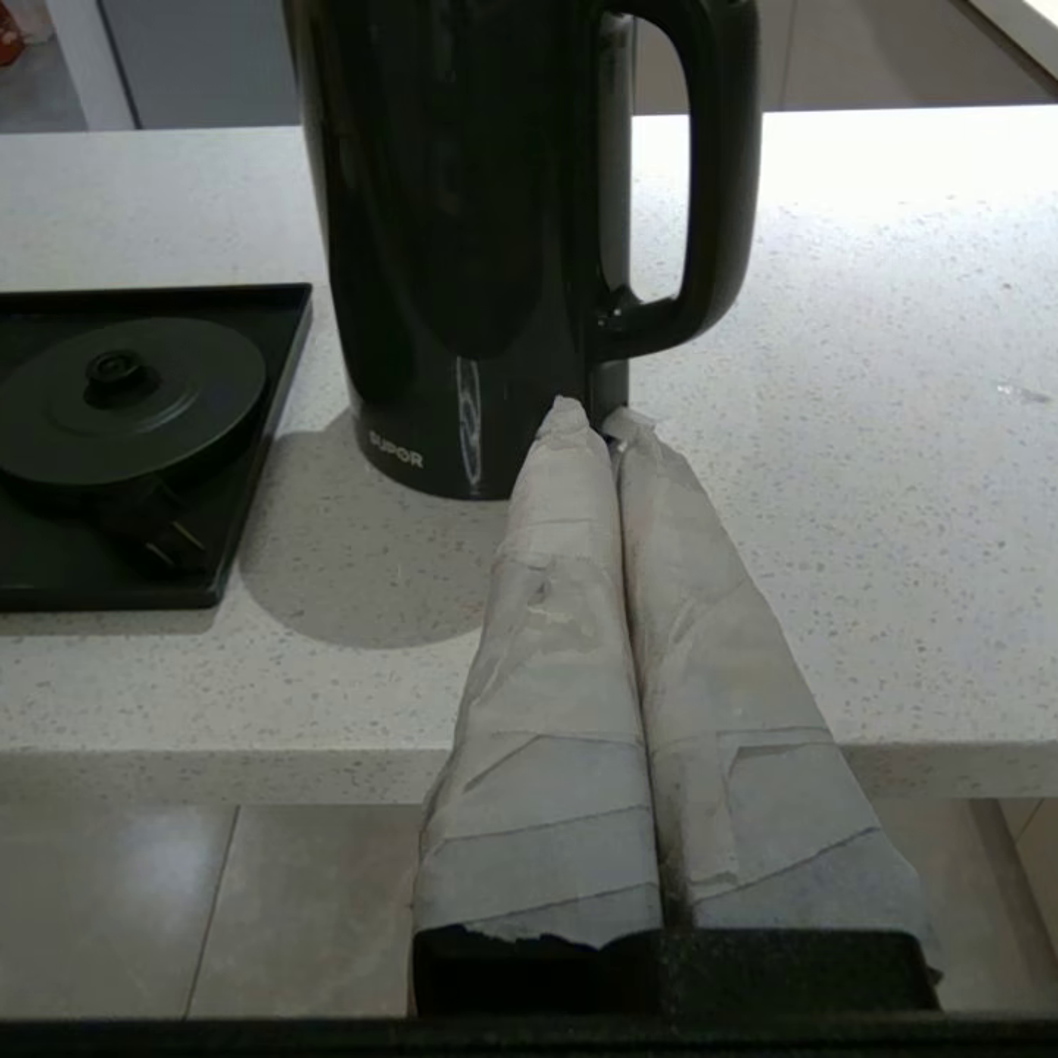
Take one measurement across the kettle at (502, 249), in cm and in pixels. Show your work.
True span ≈ 16.3 cm
Opposite edges: (326, 249), (747, 249)
Span in the image = 747 − 326 = 421 px
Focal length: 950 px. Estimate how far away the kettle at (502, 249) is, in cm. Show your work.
Depth = focal length × true span ÷ span in the image = 950 × 16.3 ÷ 421 = 36.8 cm
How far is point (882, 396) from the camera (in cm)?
47.5
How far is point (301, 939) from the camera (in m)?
1.157
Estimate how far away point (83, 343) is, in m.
0.493
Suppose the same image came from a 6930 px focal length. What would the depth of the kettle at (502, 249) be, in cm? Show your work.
Depth = focal length × true span ÷ span in the image = 6930 × 16.3 ÷ 421 = 268.3 cm
